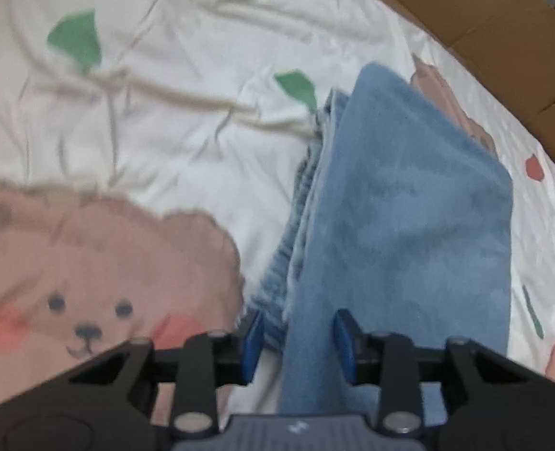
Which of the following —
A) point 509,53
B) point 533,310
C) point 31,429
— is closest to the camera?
point 31,429

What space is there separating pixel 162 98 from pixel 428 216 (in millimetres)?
200

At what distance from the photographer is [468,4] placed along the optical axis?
1.487 ft

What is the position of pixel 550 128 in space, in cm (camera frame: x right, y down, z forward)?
(48.2, -17.8, 47.3)

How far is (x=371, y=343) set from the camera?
0.094 m

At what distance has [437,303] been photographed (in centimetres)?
20.8

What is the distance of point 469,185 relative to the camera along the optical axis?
0.807 feet

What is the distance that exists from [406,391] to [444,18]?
0.639 metres

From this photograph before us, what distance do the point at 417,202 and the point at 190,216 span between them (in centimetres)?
14.6

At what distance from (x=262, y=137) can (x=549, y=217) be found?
1.482 ft

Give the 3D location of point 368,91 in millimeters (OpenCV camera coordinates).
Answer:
(60, -89, 218)

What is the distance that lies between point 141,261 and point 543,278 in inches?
17.87

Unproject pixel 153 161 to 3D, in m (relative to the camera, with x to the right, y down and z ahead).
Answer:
(-0.081, -0.041, 0.217)

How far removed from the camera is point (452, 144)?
247 millimetres

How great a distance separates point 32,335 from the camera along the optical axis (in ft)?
0.509

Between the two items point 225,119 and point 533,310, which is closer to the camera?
point 225,119

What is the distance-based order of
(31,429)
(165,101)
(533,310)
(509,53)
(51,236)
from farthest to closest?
1. (509,53)
2. (533,310)
3. (165,101)
4. (51,236)
5. (31,429)

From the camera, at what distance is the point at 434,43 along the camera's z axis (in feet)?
1.431

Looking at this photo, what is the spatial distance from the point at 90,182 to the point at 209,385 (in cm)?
17.1

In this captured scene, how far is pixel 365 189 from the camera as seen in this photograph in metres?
0.199

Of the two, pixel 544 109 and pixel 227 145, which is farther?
pixel 544 109

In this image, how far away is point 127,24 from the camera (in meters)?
0.226
